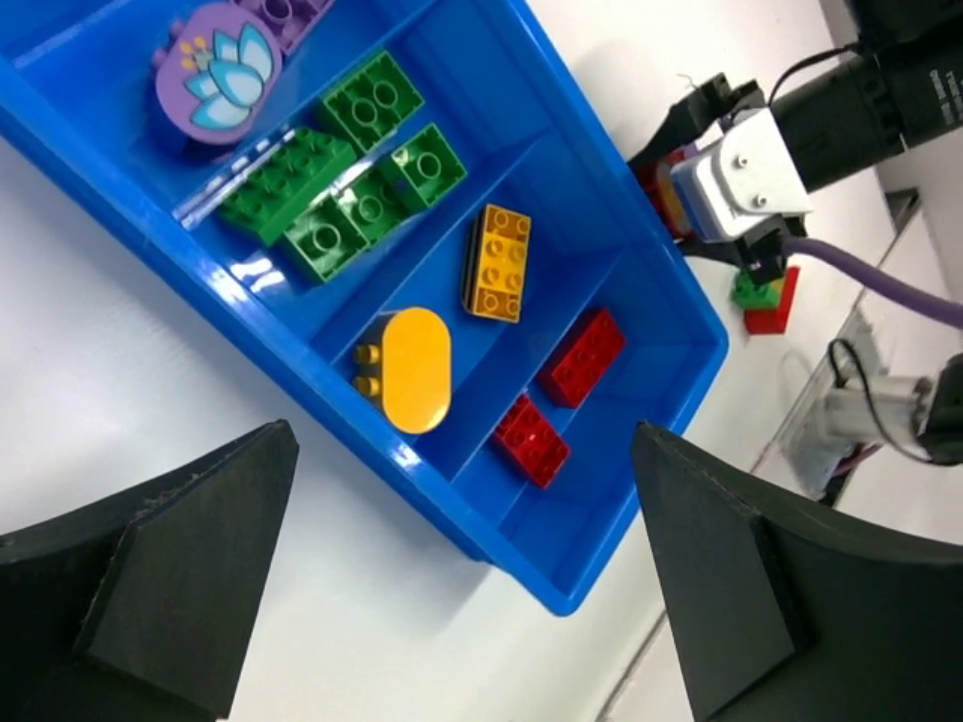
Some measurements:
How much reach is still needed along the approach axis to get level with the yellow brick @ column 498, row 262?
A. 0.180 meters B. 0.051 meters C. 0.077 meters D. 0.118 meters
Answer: A
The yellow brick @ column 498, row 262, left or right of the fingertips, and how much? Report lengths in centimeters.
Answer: Right 1.5 centimeters
